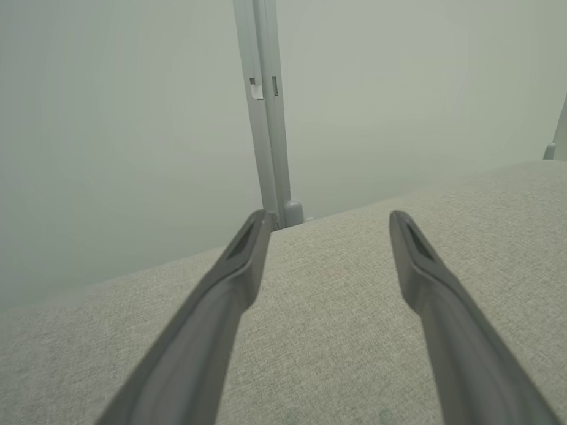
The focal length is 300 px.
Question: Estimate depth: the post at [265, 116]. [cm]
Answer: roughly 56.6 cm

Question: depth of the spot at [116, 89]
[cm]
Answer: roughly 47.1 cm

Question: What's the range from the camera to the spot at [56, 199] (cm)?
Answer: roughly 50.8 cm

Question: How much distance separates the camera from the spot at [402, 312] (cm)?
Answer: roughly 20.3 cm

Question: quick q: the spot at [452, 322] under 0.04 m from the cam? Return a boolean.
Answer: false

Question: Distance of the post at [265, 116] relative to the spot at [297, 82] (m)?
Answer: roughly 0.089 m

